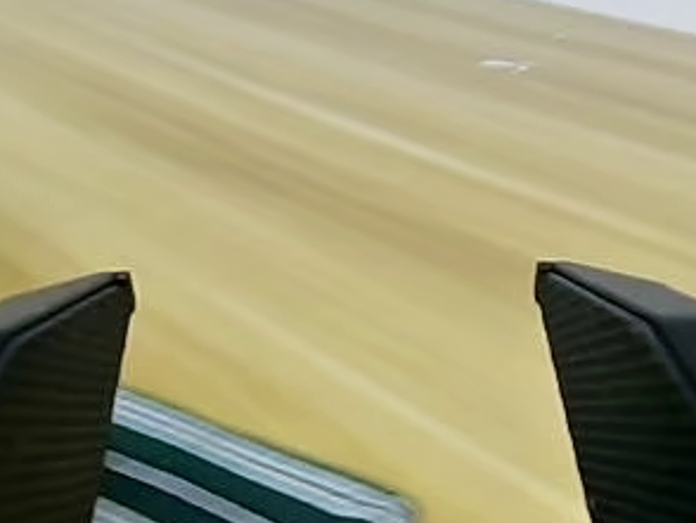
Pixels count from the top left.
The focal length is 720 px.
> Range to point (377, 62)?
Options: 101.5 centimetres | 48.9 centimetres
48.9 centimetres
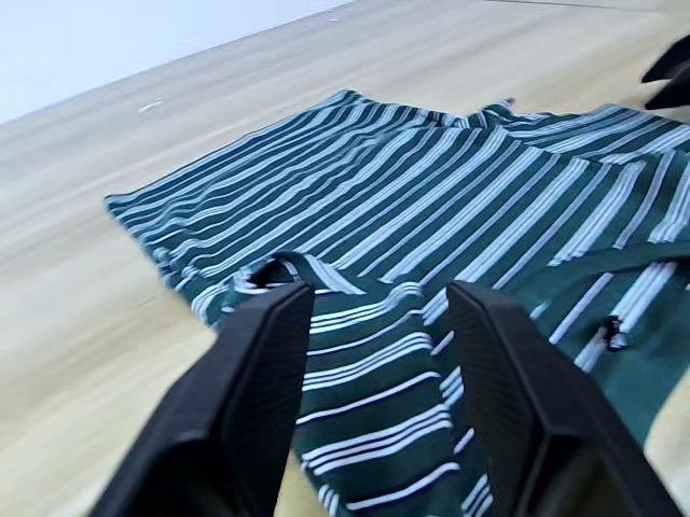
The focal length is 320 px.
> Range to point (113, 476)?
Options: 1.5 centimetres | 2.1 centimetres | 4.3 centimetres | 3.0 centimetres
4.3 centimetres
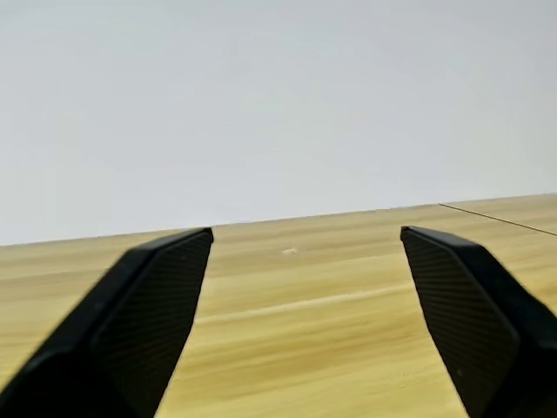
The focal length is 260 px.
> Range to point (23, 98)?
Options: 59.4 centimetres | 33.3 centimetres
59.4 centimetres
